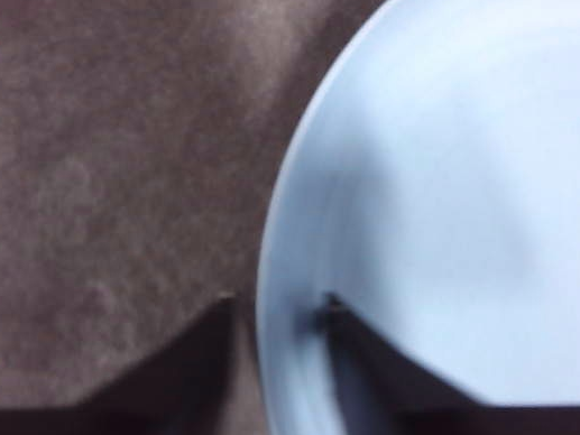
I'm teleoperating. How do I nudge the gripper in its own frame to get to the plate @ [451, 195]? 50 millimeters to the right; 23 millimeters up; 25 millimeters forward
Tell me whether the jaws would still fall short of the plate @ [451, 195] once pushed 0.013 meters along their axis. yes
